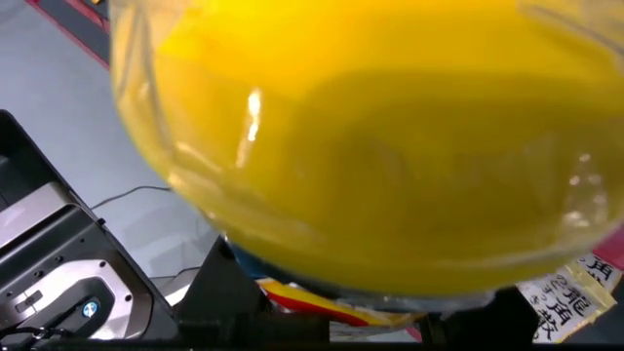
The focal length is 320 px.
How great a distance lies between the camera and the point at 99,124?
1.497 meters

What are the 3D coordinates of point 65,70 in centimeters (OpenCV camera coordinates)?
(-125.8, -53.8, 164.7)

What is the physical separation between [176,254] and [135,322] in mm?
921

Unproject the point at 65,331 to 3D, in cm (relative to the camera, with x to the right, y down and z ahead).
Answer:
(-28.3, 18.0, 37.1)

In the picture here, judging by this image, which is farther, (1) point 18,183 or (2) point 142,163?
(2) point 142,163

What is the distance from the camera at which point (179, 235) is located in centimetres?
126.5

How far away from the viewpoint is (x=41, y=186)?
445 millimetres

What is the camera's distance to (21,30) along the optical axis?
1792 mm

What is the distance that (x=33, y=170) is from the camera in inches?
17.99

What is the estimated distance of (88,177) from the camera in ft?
4.567

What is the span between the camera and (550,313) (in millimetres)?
574

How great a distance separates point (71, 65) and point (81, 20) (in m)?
0.230

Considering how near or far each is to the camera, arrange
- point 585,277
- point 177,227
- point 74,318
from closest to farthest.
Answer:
point 74,318
point 585,277
point 177,227

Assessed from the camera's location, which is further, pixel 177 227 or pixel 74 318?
pixel 177 227

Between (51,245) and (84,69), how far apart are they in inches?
63.03

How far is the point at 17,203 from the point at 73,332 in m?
0.197

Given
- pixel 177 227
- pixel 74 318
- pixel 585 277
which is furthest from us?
pixel 177 227

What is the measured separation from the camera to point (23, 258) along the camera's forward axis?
405mm

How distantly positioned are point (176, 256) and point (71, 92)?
3.439 ft

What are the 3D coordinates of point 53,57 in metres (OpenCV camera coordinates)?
(-1.359, -0.625, 1.693)

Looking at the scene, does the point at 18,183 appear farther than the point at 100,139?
No

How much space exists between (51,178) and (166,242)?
2.856ft

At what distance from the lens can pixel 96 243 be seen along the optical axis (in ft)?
1.395
